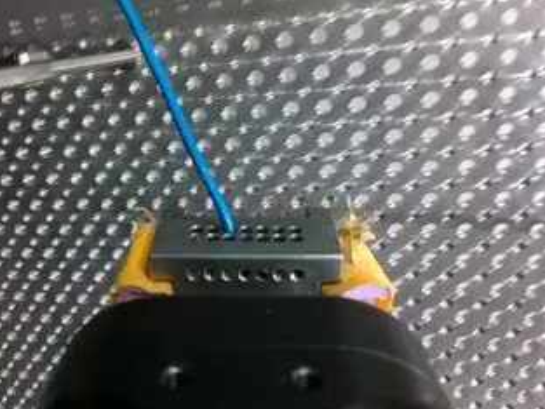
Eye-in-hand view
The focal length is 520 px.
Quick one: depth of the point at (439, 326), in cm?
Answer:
36.1 centimeters
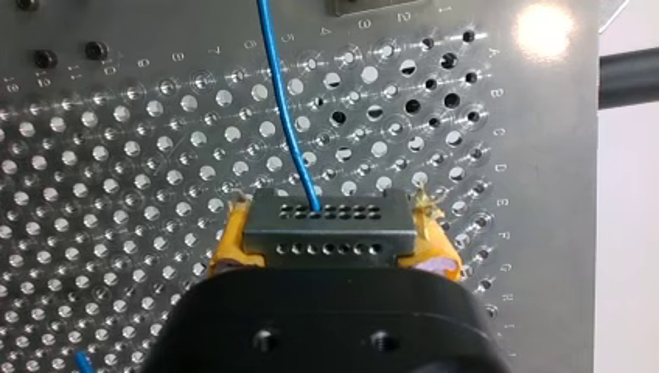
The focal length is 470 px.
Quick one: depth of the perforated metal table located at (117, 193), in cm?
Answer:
28.6 centimeters
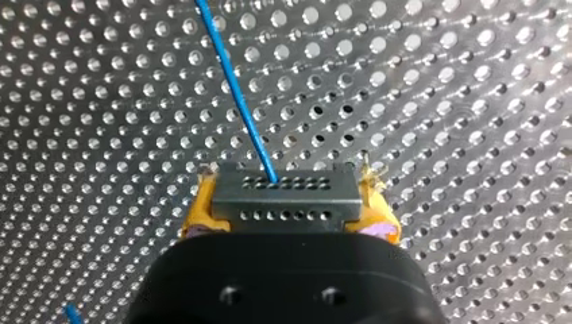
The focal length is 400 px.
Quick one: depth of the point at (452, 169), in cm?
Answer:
26.6 centimeters
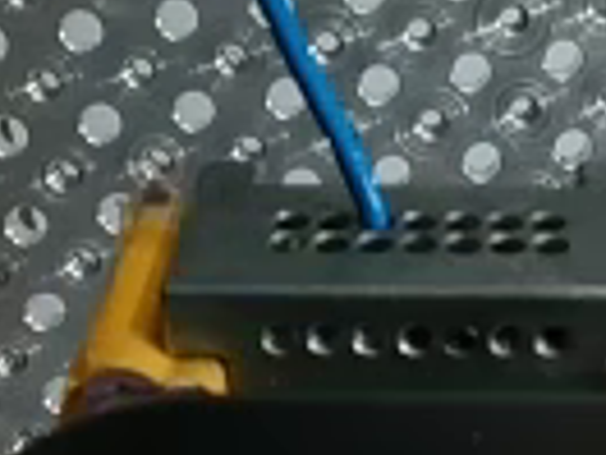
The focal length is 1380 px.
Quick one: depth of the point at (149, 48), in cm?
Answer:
30.2 centimeters
